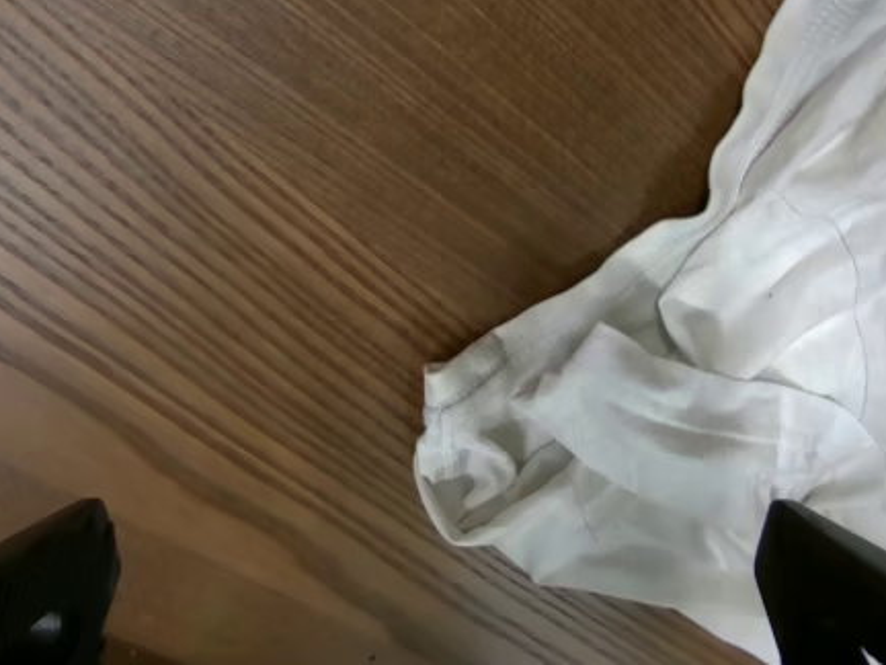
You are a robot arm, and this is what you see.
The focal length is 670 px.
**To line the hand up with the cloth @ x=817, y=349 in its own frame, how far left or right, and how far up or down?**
0.139 m right and 0.053 m down

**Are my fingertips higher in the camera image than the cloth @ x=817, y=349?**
no

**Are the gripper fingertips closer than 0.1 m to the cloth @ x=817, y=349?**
no

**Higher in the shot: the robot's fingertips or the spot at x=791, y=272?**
the spot at x=791, y=272

